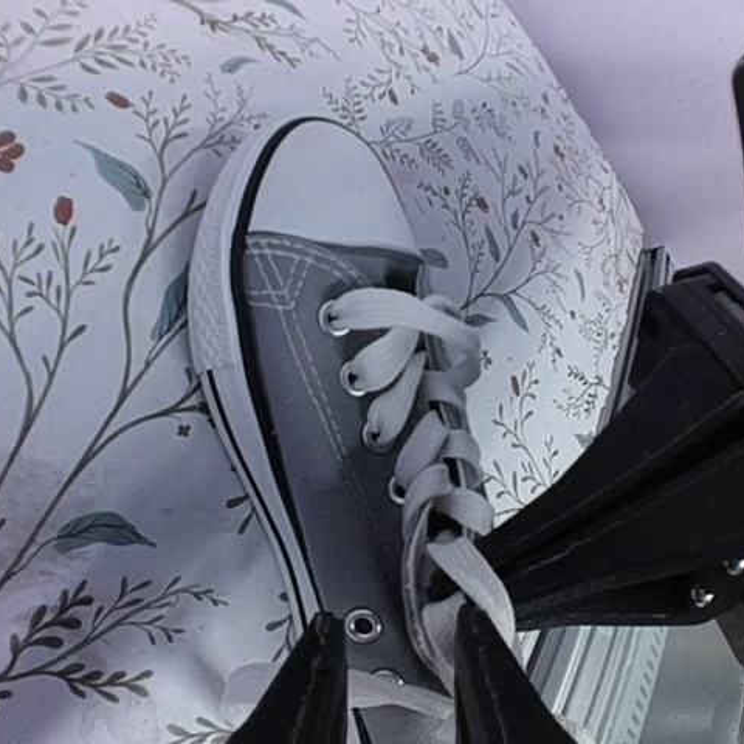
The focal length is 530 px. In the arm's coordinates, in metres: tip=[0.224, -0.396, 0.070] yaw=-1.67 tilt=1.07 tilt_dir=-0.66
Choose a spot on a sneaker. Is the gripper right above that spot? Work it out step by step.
Sneaker: at (289, 389)
Spot straight below the gripper: (243, 607)
Gap right in the picture: about -0.011 m (as if seen from straight overhead; perspective puts the point's pixel right of the landing spot)
Gap up in the picture: about 0.055 m
Picture right, in the arm's axes = (cos(yaw), sin(yaw)) = (cos(-1.67), sin(-1.67)) = (-0.099, -0.995)
Picture up, in the arm's axes = (-sin(yaw), cos(yaw)) = (0.995, -0.099)
Move = gap right * picture right + gap up * picture up = -0.011 * (-0.099, -0.995) + 0.055 * (0.995, -0.099) = (0.056, 0.005) m
New position = tip + move = (0.224, -0.396) + (0.056, 0.005) = (0.280, -0.391) m
Length of the move = sqrt(0.056^2 + 0.005^2) = 0.056 m
Lined up (within 0.02 m)? 0.056 >= 0.02, so no
